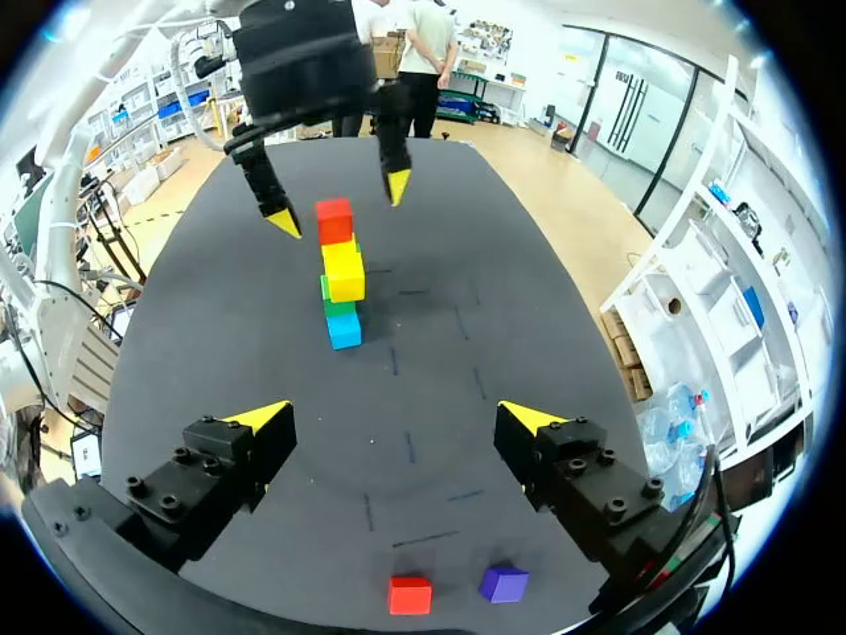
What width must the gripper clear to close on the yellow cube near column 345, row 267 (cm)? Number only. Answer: 3.2
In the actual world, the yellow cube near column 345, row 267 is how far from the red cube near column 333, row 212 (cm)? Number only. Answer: 5.2
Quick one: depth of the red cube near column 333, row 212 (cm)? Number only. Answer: 22.9
